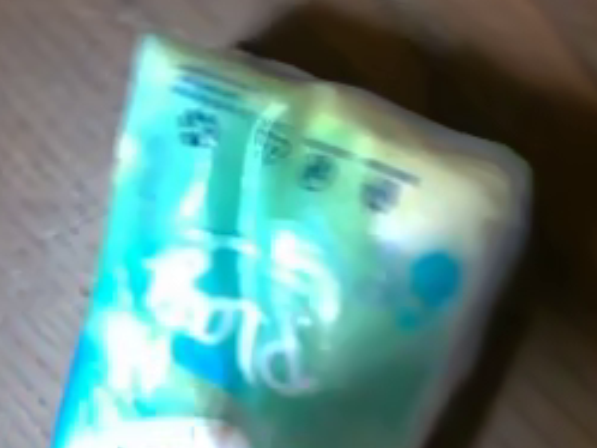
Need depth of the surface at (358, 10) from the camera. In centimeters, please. 11.5 centimeters
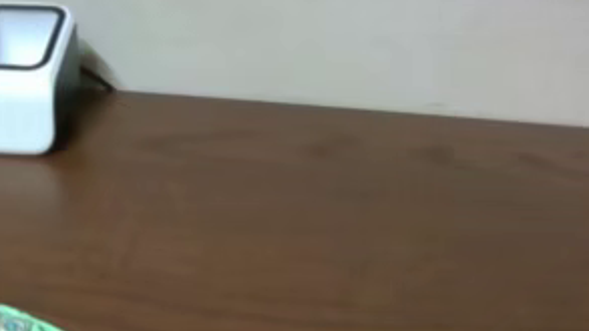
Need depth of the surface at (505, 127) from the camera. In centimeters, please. 59.5 centimeters
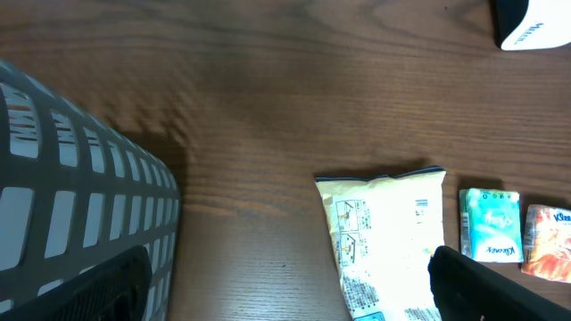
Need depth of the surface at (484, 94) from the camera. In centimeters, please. 34.4 centimeters
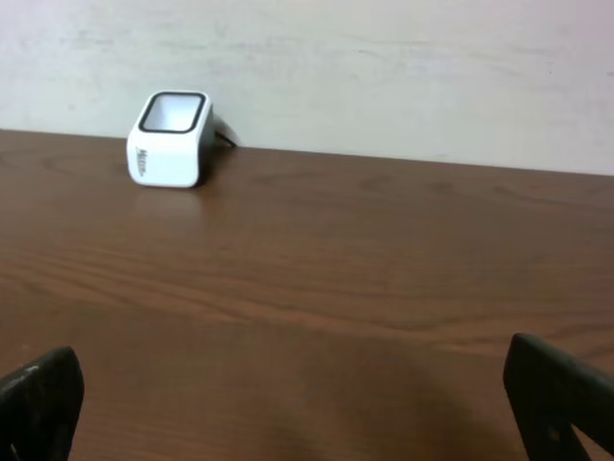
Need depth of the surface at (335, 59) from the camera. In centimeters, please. 52.9 centimeters
